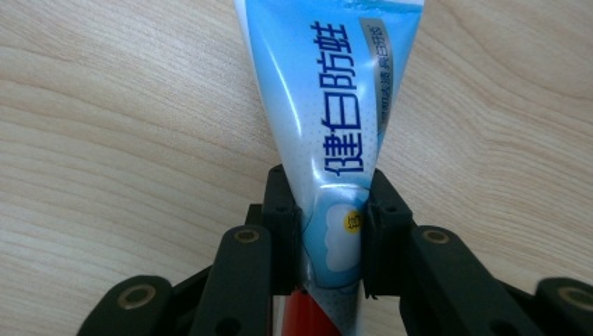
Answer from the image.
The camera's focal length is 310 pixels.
Prompt: what is distance of the spot at pixel (546, 216) to the camera
Answer in a sentence.
Response: From the look of it, the spot at pixel (546, 216) is 14.8 cm from the camera.

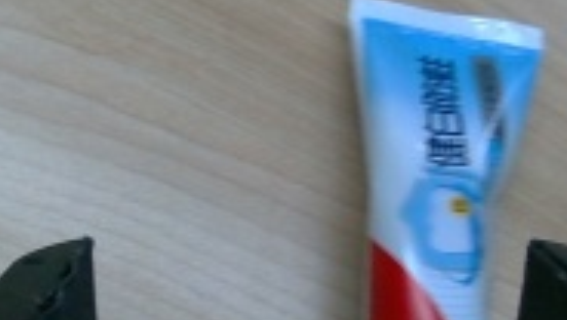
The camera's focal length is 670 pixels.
Prompt: what is distance of the spot at pixel (266, 293) to the camera
Answer in a sentence.
Response: From the look of it, the spot at pixel (266, 293) is 18.2 cm from the camera.

